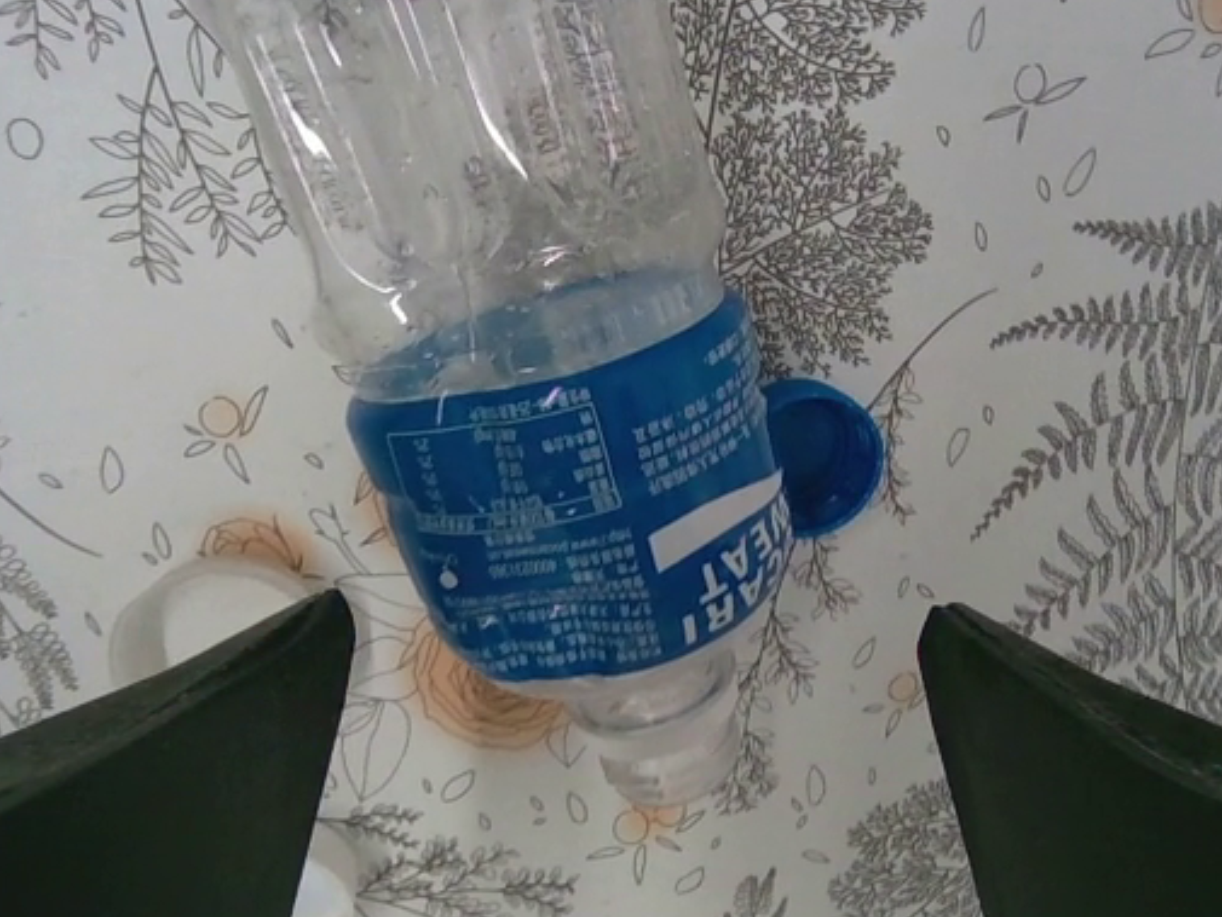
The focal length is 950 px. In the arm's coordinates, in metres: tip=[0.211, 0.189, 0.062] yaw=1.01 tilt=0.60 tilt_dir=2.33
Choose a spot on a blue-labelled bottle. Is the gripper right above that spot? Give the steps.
Blue-labelled bottle: at (557, 531)
Going straight down, the gripper lands at: (634, 624)
Offset right in the image ~ -0.012 m
Offset up in the image ~ 0.019 m
Image right, in the arm's axes = (cos(yaw), sin(yaw)) = (cos(1.01), sin(1.01)) = (0.532, 0.847)
Image up, in the arm's axes = (-sin(yaw), cos(yaw)) = (-0.847, 0.532)
Move = offset right * image right + offset up * image up = -0.012 * (0.532, 0.847) + 0.019 * (-0.847, 0.532) = (-0.022, 0.000) m
Goal = tip + move = (0.211, 0.189) + (-0.022, 0.000) = (0.189, 0.189) m
Length of the move = sqrt((-0.022)**2 + 0.000**2) = 0.022 m
Lined up (within 0.02 m)? 0.022 >= 0.02, so no
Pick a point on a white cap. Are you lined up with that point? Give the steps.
White cap: at (182, 627)
Going straight down, the gripper lands at: (634, 624)
Offset right in the image ~ -0.083 m
Offset up in the image ~ -0.018 m
Image right, in the arm's axes = (cos(yaw), sin(yaw)) = (cos(1.01), sin(1.01)) = (0.532, 0.847)
Image up, in the arm's axes = (-sin(yaw), cos(yaw)) = (-0.847, 0.532)
Move = offset right * image right + offset up * image up = -0.083 * (0.532, 0.847) + (-0.018) * (-0.847, 0.532) = (-0.029, -0.080) m
Goal = tip + move = (0.211, 0.189) + (-0.029, -0.080) = (0.182, 0.109) m
Length of the move = sqrt((-0.029)**2 + (-0.080)**2) = 0.085 m
Lined up (within 0.02 m)? 0.085 >= 0.02, so no
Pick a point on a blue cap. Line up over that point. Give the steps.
Blue cap: at (823, 458)
Going straight down, the gripper lands at: (634, 624)
Offset right in the image ~ 0.047 m
Offset up in the image ~ 0.014 m
Image right, in the arm's axes = (cos(yaw), sin(yaw)) = (cos(1.01), sin(1.01)) = (0.532, 0.847)
Image up, in the arm's axes = (-sin(yaw), cos(yaw)) = (-0.847, 0.532)
Move = offset right * image right + offset up * image up = 0.047 * (0.532, 0.847) + 0.014 * (-0.847, 0.532) = (0.013, 0.047) m
Goal = tip + move = (0.211, 0.189) + (0.013, 0.047) = (0.224, 0.236) m
Length of the move = sqrt(0.013**2 + 0.047**2) = 0.049 m
Lined up before moving (within 0.02 m)? 0.049 >= 0.02, so no
